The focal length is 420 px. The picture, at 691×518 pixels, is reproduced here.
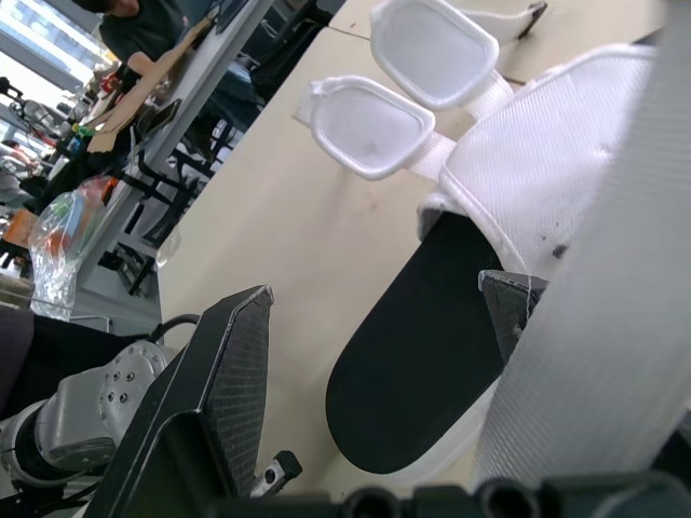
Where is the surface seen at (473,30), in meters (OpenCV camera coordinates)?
(0.065, -0.118, 0.212)

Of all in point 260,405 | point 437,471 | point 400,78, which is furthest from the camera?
point 400,78

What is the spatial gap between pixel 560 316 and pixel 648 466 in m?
0.025

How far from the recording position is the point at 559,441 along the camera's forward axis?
70 mm

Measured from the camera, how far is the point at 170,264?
605mm

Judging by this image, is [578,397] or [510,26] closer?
[578,397]

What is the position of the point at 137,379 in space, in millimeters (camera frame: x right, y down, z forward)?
(-128, 72, 259)

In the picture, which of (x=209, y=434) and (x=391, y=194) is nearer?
(x=209, y=434)

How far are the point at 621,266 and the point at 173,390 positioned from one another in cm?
7.2

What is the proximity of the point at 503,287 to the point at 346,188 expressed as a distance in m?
0.286

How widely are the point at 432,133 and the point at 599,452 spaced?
0.191m

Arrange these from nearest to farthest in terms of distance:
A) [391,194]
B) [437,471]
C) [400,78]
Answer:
[437,471]
[400,78]
[391,194]

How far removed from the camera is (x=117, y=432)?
252 mm

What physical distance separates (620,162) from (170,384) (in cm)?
7.9

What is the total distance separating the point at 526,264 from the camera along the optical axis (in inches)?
5.65

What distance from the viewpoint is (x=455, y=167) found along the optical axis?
184mm

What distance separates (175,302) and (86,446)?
0.897 ft

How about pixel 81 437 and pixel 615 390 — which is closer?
pixel 615 390

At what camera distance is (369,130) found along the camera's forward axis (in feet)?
0.750

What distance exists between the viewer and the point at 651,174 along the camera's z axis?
60 millimetres

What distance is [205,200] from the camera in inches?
24.67

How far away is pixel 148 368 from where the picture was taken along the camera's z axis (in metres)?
0.259

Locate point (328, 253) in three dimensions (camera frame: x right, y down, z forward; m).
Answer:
(-0.013, -0.007, 0.342)
